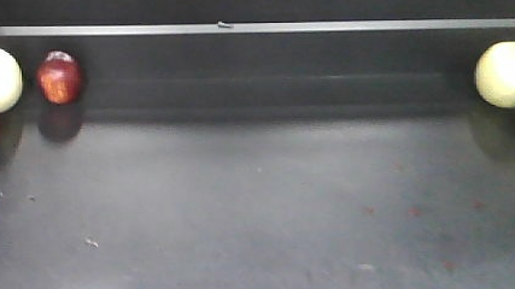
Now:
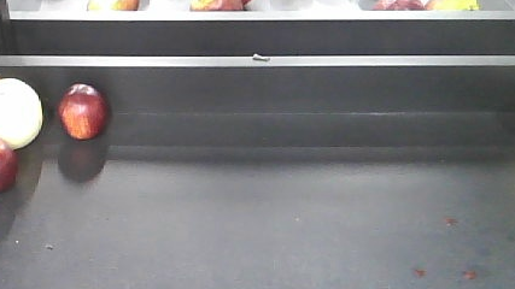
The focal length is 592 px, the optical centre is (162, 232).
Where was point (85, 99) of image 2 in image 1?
[61, 65]
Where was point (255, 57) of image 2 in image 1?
[219, 24]
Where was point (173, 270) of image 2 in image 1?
[145, 215]
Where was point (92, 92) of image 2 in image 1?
[68, 58]
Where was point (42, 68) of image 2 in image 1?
[21, 37]
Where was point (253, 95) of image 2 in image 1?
[220, 61]
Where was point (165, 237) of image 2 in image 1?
[139, 187]
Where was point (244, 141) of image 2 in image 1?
[211, 103]
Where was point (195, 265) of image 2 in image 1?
[166, 210]
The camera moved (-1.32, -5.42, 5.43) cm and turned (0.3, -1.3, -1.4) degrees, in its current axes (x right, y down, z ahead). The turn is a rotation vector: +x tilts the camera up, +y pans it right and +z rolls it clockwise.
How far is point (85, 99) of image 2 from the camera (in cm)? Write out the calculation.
In image 1: (61, 65)
Lens distortion: small
Corrected for the turn = (61, 65) rotated by (-0.3, 1.3, 1.4) degrees = (79, 67)
Parallax in y = 67 - 99 = -32 px
Pixels from centre = 67 - 232 = -165 px
Depth = (focal length * move down - pixels from centre * move ahead) / parallax = (592 * (-5.42) - (-165) * 5.43) / (-32) = (-3208.64 - (-895.95)) / (-32) = -2312.69 / (-32) = 72.3 cm
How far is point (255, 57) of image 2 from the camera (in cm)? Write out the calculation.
In image 1: (219, 24)
Lens distortion: small
Corrected for the turn = (219, 24) rotated by (-0.3, 1.3, 1.4) degrees = (238, 29)
Parallax in y = 29 - 57 = -28 px
Pixels from centre = 29 - 232 = -203 px
Depth = (focal length * move down - pixels from centre * move ahead) / parallax = (592 * (-5.42) - (-203) * 5.43) / (-28) = (-3208.64 - (-1102.29)) / (-28) = -2106.35 / (-28) = 75.2 cm
